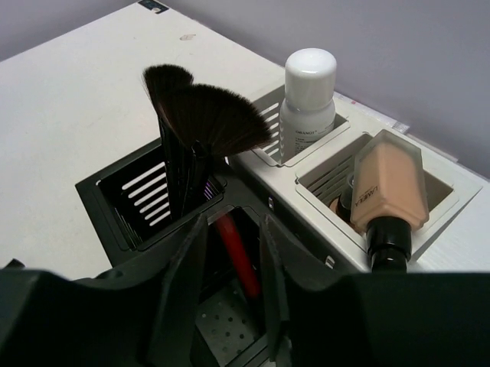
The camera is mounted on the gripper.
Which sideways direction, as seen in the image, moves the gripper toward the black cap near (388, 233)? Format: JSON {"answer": "right"}
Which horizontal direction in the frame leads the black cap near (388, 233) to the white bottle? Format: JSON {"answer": "left"}
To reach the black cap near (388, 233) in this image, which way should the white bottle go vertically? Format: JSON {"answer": "down"}
